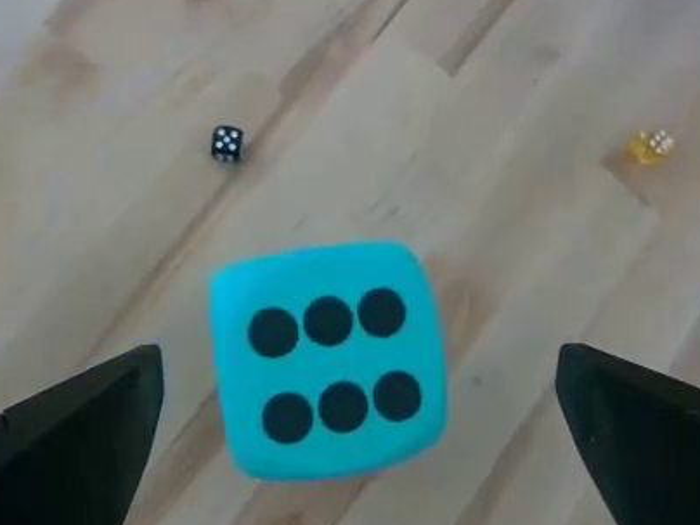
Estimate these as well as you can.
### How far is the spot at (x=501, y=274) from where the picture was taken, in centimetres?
Maybe 28.7 centimetres.

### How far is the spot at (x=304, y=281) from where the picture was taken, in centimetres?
Maybe 19.2 centimetres.

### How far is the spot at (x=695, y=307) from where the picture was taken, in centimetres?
Maybe 30.2 centimetres.

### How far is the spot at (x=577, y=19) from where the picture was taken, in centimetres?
Maybe 30.8 centimetres.

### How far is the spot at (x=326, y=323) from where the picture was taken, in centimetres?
Maybe 19.0 centimetres.

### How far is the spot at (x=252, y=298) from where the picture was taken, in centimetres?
Maybe 18.8 centimetres.

